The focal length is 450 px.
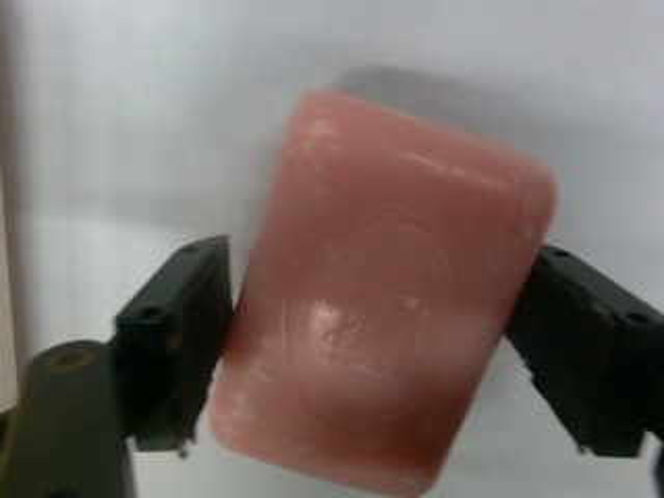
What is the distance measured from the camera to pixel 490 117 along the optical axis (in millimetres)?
105

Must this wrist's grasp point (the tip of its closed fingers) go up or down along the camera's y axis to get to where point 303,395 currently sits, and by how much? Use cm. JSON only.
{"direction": "down", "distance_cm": 2.3}

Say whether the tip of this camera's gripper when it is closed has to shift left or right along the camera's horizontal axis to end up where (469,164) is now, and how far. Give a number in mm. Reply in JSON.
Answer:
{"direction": "right", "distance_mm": 18}

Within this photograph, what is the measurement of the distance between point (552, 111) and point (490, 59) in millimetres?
19

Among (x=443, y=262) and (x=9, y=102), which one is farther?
(x=9, y=102)

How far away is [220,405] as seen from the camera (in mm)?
81

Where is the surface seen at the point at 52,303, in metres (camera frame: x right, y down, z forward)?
(-0.074, 0.015, 0.117)

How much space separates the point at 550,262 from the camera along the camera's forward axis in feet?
0.270

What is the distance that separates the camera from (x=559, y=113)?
10.5 cm

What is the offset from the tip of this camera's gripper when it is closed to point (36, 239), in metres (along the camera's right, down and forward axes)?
(-0.082, -0.009, 0.000)

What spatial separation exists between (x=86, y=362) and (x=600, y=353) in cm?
7.4

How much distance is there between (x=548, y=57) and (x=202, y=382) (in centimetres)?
10.0

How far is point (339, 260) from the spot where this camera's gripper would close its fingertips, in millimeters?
30

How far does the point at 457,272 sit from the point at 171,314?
50 mm

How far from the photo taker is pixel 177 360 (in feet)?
0.211

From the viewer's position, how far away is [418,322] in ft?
0.281

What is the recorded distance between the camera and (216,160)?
0.108 metres

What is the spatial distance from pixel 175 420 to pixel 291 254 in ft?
0.111

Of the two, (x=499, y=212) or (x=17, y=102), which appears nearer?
(x=499, y=212)

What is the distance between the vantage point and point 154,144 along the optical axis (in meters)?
0.107

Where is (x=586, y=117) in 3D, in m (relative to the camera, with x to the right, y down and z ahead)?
(0.059, -0.031, 0.105)

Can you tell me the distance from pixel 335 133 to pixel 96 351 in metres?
0.051

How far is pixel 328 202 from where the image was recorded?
3.20 inches

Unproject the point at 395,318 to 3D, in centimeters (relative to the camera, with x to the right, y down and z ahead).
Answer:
(1.2, 1.3, 8.6)

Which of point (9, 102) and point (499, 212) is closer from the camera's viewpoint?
point (499, 212)
